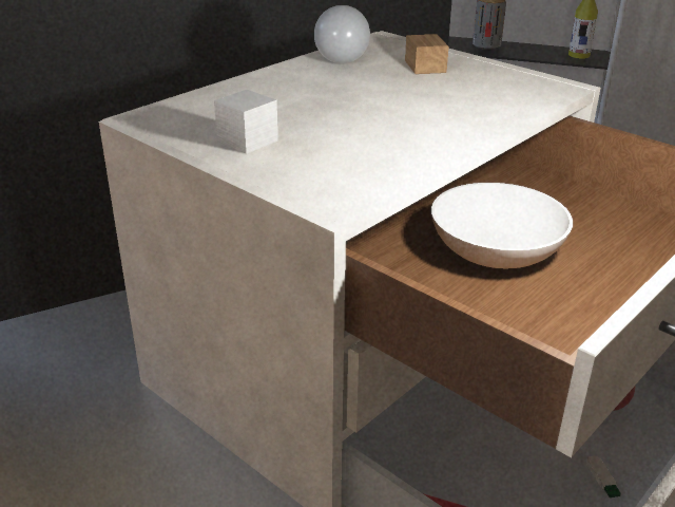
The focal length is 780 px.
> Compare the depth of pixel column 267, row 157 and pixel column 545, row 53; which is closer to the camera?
Pixel column 267, row 157
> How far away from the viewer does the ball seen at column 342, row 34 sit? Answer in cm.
89.5 cm
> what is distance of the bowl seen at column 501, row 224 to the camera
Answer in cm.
81.1 cm
